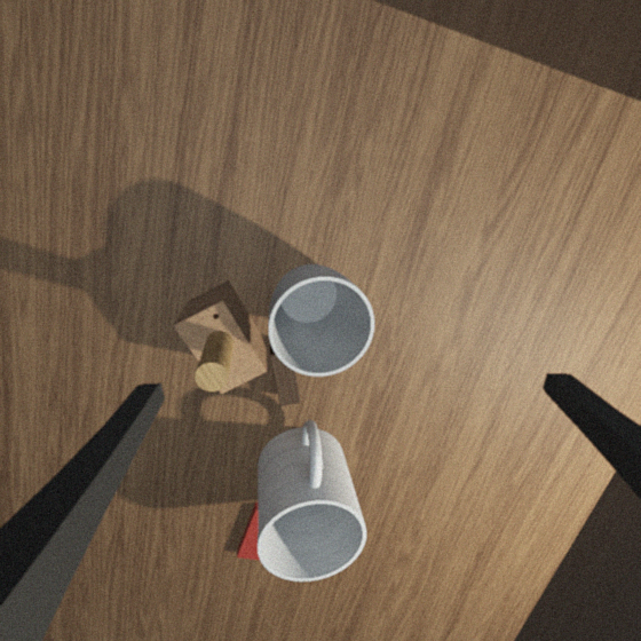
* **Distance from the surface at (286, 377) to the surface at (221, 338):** 3.6 inches
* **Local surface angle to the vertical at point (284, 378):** 90°
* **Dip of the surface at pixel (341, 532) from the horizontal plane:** 90°
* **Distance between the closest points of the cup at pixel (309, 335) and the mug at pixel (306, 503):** 2.7 inches
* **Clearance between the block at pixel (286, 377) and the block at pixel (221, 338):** 0.2 inches
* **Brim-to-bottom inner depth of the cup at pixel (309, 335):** 3.1 inches
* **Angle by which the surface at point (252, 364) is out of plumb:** 89°
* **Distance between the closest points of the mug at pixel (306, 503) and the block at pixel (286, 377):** 0.7 inches
